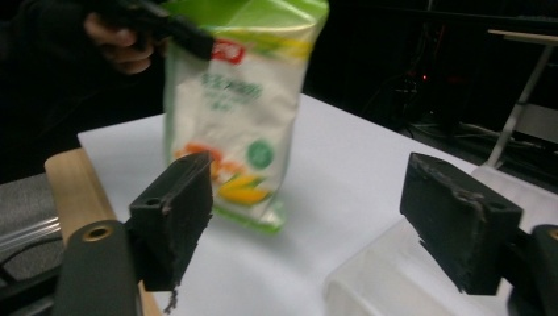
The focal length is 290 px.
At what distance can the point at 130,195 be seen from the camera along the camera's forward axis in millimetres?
402

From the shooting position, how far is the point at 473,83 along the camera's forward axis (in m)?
1.526

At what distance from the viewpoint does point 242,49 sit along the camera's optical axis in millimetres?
229

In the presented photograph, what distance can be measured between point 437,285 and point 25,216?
5.129 ft

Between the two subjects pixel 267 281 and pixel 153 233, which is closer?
pixel 153 233

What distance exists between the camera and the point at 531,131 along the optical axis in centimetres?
138.8

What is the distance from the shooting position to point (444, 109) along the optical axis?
2025 mm

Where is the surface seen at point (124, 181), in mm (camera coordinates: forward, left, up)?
(428, 231, -33)

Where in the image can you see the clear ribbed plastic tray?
(402, 277)

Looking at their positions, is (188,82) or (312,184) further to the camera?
(312,184)

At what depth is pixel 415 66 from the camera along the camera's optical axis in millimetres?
1894

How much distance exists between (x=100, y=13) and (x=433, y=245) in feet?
0.920

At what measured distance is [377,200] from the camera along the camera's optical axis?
15.50 inches

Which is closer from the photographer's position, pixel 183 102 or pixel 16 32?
pixel 183 102

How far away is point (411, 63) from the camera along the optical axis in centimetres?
187.6

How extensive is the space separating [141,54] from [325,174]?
0.977 feet

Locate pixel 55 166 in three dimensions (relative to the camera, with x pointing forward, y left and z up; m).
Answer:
(0.490, 0.384, -0.013)

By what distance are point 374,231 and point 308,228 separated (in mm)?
80
